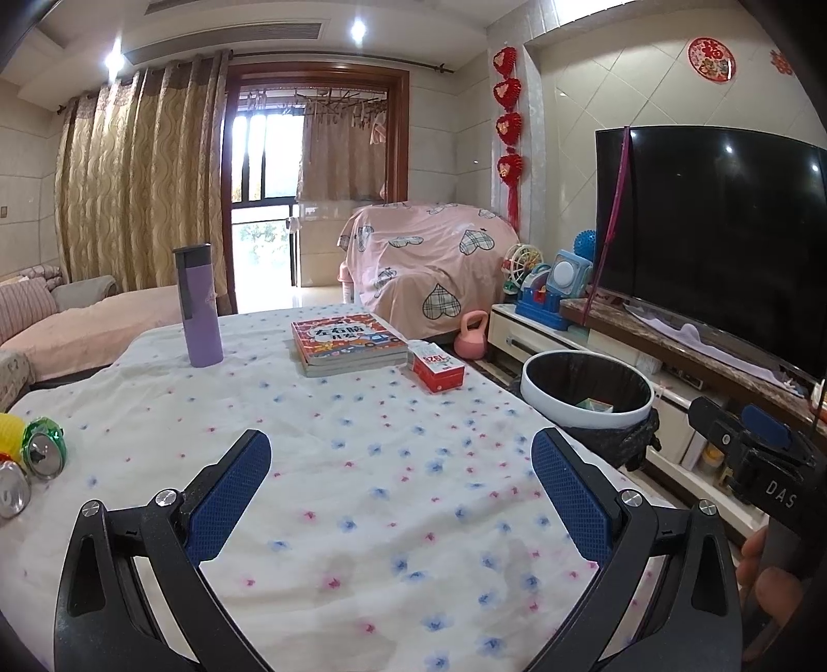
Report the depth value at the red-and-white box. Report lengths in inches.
roughly 16.1 inches
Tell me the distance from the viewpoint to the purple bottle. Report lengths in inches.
roughly 15.4 inches
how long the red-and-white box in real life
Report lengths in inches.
roughly 3.6 inches
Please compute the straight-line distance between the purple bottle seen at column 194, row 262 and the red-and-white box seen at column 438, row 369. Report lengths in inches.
roughly 15.1 inches
